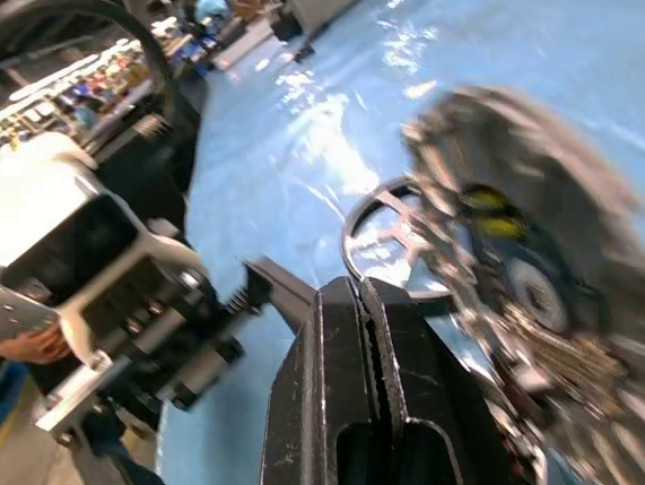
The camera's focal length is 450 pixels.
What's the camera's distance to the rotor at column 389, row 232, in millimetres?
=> 266mm
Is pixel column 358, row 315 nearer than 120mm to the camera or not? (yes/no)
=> yes
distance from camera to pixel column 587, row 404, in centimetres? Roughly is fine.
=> 9cm
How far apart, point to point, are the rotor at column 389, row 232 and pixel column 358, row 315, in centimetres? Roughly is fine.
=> 20cm
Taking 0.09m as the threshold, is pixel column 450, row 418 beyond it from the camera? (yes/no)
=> no
